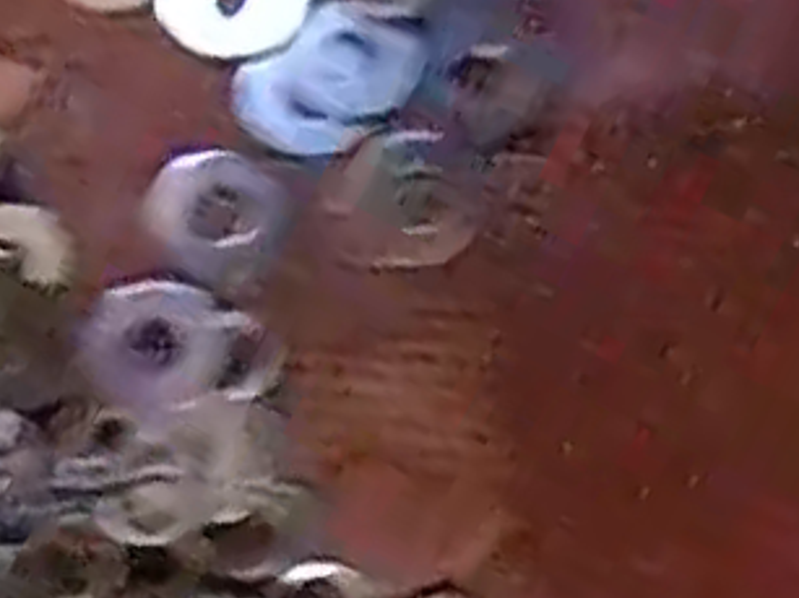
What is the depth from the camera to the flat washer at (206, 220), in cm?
26.4
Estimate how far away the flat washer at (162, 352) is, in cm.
25.8
